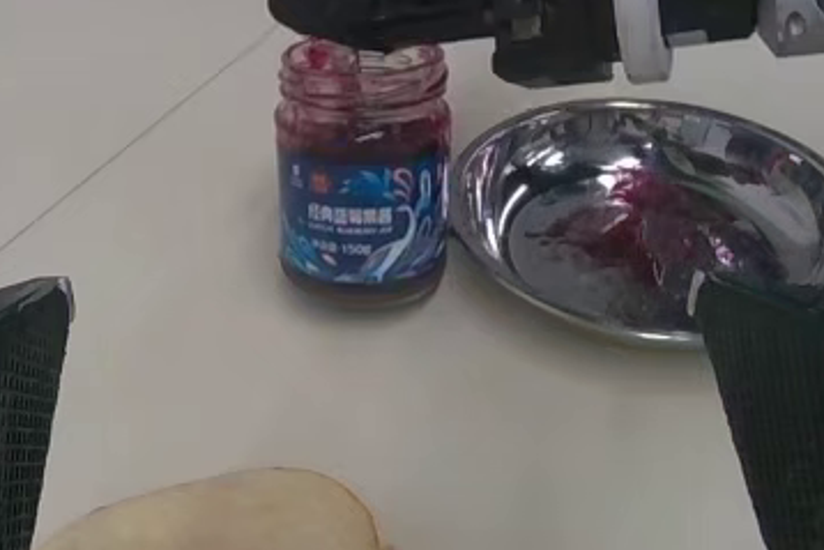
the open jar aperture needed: 5.4 cm
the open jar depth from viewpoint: 27.7 cm
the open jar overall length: 8.2 cm
